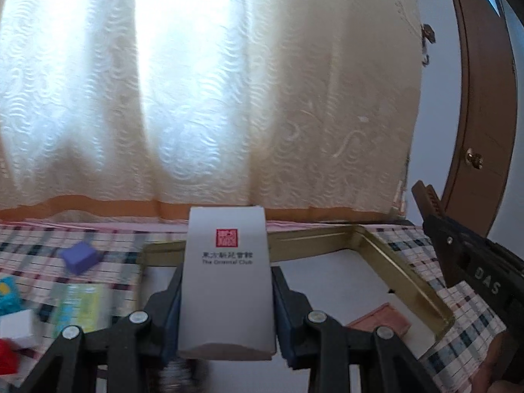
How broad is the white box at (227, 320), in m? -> about 0.039 m
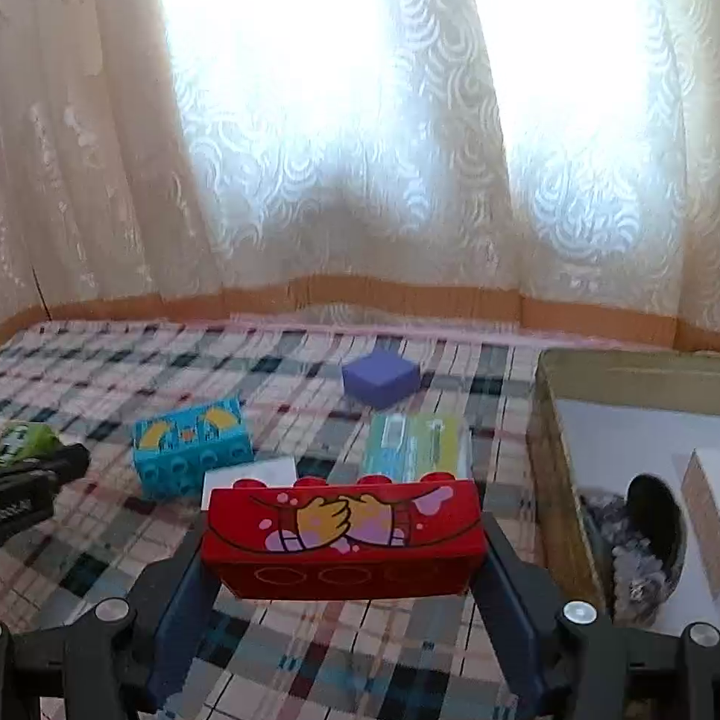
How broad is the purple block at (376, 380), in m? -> about 0.049 m
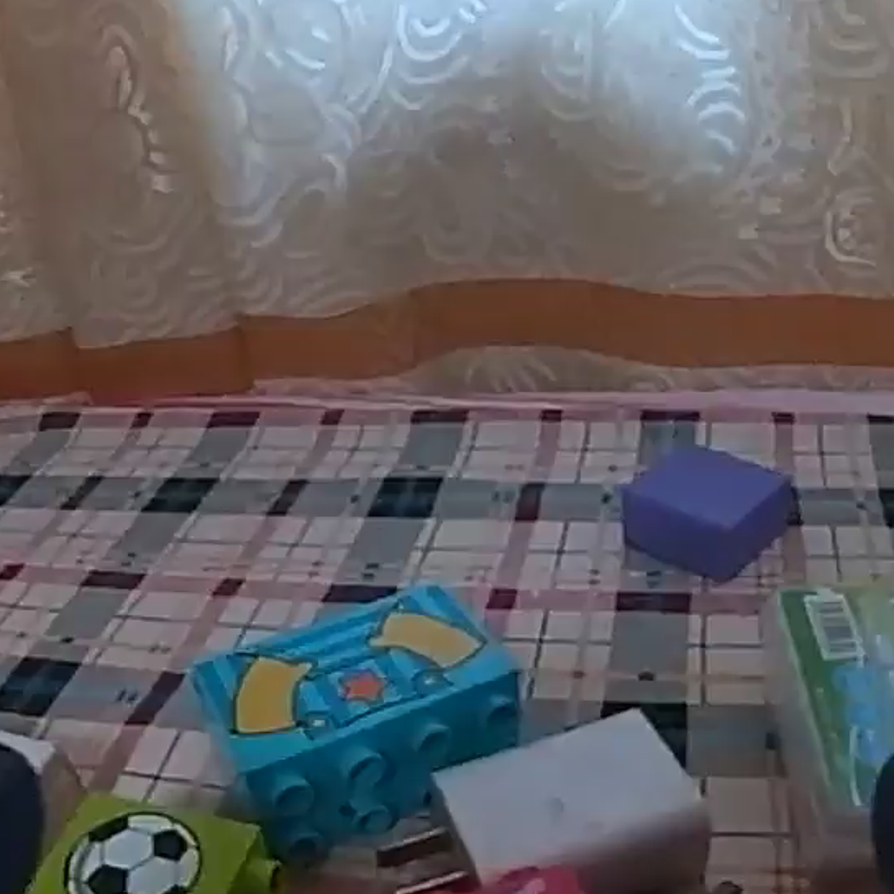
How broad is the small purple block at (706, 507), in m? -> about 0.048 m
